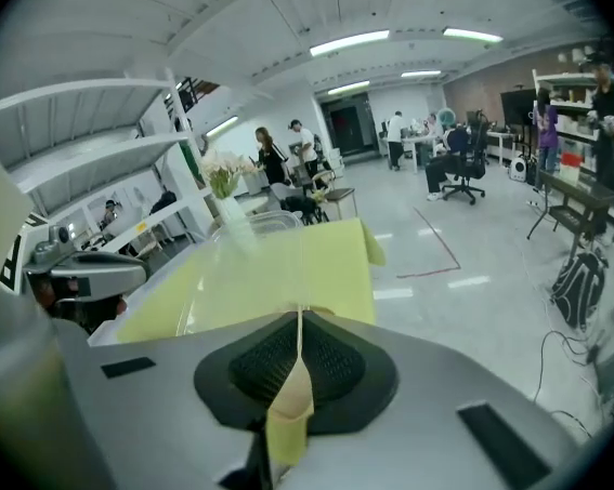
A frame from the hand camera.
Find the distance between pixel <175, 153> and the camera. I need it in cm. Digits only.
109.5

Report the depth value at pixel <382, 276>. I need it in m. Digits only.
1.278

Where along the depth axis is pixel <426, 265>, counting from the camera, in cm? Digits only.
120.4

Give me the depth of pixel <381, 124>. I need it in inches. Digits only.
167.0

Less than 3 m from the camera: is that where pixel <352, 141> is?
No

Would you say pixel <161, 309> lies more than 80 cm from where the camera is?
No

